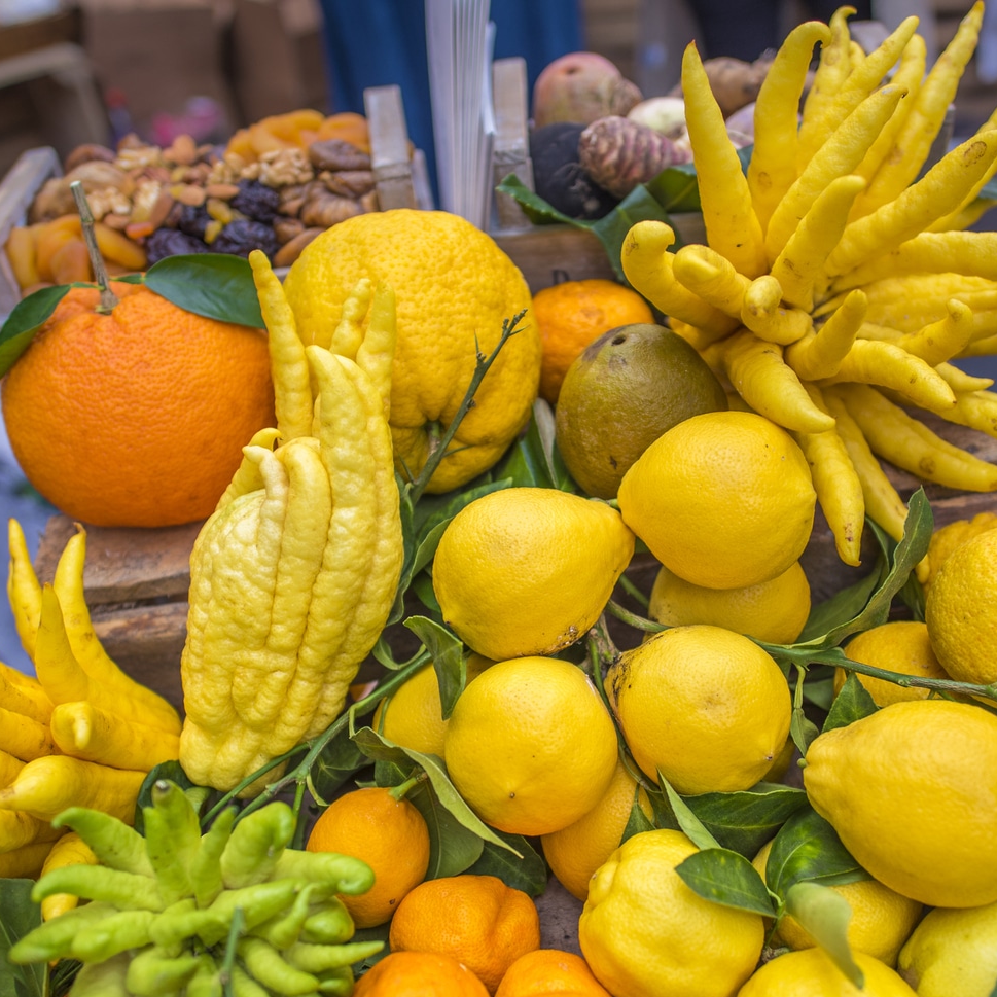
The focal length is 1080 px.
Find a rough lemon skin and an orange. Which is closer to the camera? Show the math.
Rough lemon skin: pixel (933, 799), depth ≈ 38.4 cm
Orange: pixel (137, 408), depth ≈ 49.6 cm
Depths: 38.4 < 49.6
Closer: rough lemon skin
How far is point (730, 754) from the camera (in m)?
0.429
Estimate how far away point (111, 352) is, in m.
0.496
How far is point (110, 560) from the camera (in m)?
0.536
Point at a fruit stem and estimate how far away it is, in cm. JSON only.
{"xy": [94, 249], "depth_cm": 49.9}
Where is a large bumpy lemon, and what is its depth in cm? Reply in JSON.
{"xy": [431, 327], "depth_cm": 50.4}
